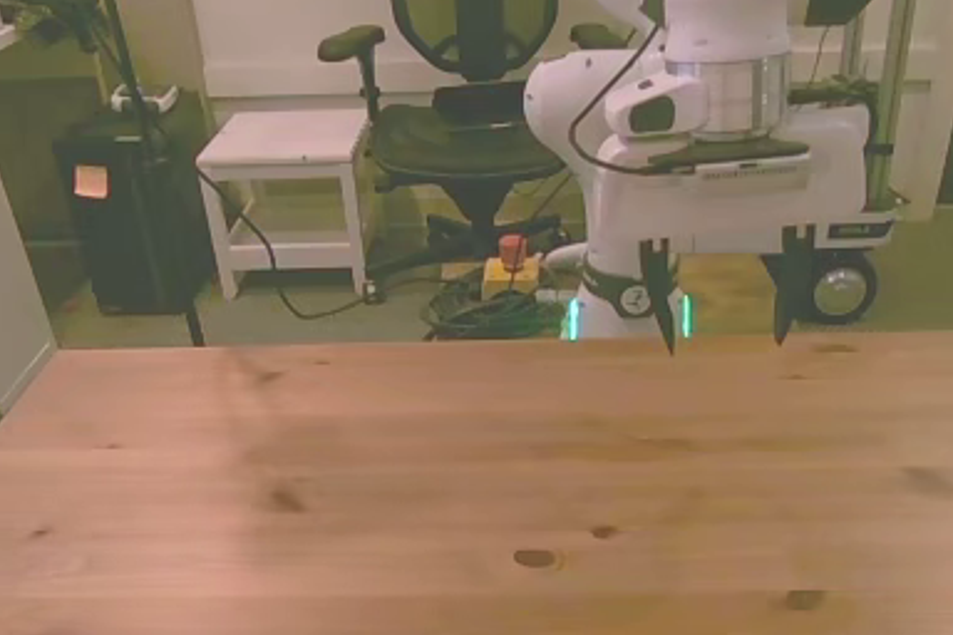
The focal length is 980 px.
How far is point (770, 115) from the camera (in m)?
0.667
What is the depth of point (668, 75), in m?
0.683
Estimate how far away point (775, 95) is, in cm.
66.2
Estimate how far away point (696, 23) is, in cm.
64.9
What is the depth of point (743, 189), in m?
0.711
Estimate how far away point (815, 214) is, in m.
0.719
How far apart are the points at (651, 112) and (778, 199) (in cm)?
11.9
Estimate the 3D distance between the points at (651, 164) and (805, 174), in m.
0.112
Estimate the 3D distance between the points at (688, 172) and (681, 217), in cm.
3.3
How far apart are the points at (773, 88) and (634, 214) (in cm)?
12.7
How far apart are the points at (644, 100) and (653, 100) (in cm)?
0.7
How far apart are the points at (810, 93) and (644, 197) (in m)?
0.136
